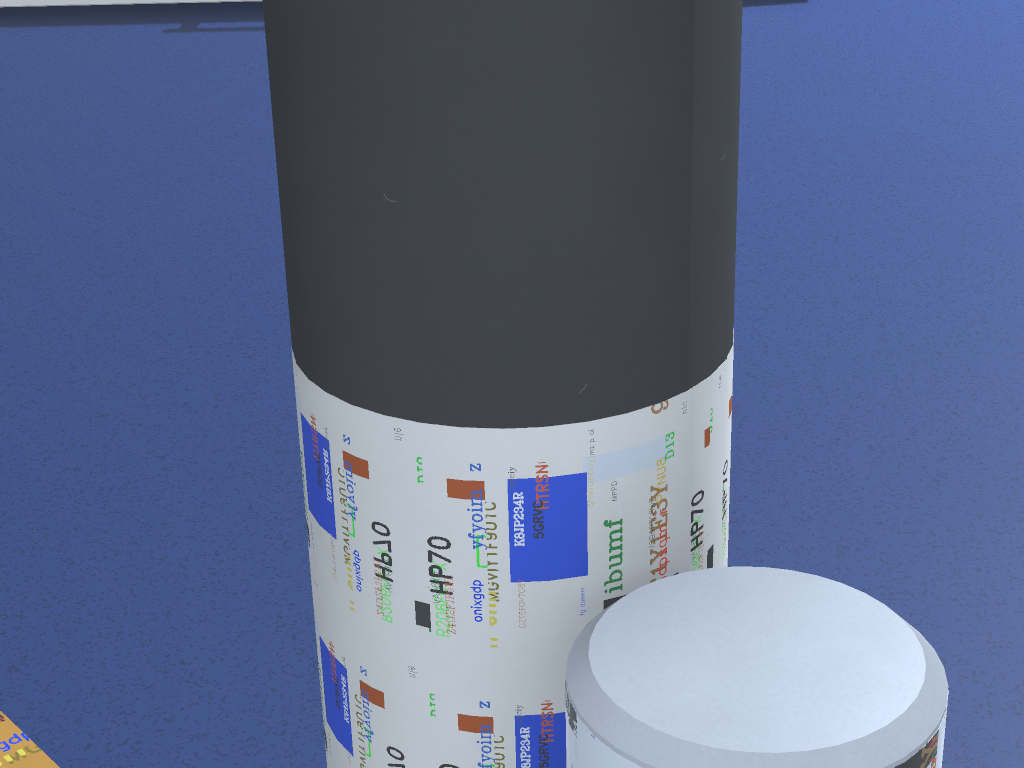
Operator: Can you tell how far pixel (649, 734) is from the camera?
A) 0.057 m
B) 0.099 m
C) 0.292 m
D) 0.170 m
Robot: C)
Operator: Give the depth of pixel (627, 182) relative to the camera.
A) 0.454 m
B) 0.205 m
C) 0.305 m
Robot: C)
Operator: Work out how far pixel (717, 682) is from the camera's viewpoint.
A) 0.303 m
B) 0.582 m
Robot: A)
Operator: Give the depth of pixel (401, 462) relative to the camera.
A) 0.327 m
B) 0.538 m
Robot: A)
Operator: camera to pixel (471, 510) distance pls
A) 0.187 m
B) 0.326 m
Robot: B)
Operator: From where this photo was taken, how far away is pixel (326, 425)?
A) 0.155 m
B) 0.338 m
Robot: B)
Operator: Checking: how far is pixel (598, 487) from my camera right now?
A) 0.327 m
B) 0.812 m
C) 0.207 m
D) 0.515 m
Robot: A)
Operator: Distance, pixel (598, 487) to pixel (717, 682)?
A) 0.023 m
B) 0.044 m
Robot: B)
